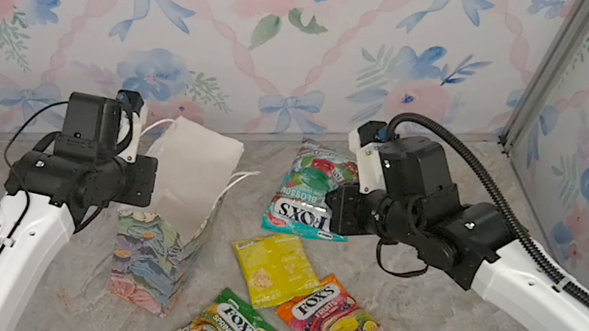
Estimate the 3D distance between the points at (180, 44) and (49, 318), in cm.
57.4
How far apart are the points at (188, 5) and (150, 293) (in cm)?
53.5
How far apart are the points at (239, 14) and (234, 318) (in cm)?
56.3
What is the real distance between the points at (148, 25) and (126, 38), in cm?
5.8
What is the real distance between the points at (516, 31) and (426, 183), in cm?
68.0
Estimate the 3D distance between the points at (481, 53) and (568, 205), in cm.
34.6
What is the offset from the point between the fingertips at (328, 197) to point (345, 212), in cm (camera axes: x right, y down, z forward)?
0.1, 1.9, -10.6
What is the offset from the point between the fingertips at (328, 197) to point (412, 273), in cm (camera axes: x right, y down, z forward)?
7.5, 9.3, -13.3
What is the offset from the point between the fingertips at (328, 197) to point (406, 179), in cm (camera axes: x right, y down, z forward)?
4.4, -2.0, -20.3
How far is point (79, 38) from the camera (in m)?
1.078
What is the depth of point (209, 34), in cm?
107.1
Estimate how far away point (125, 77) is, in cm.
115.1
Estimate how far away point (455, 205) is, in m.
0.601
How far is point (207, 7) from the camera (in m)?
1.036
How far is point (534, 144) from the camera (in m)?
1.192
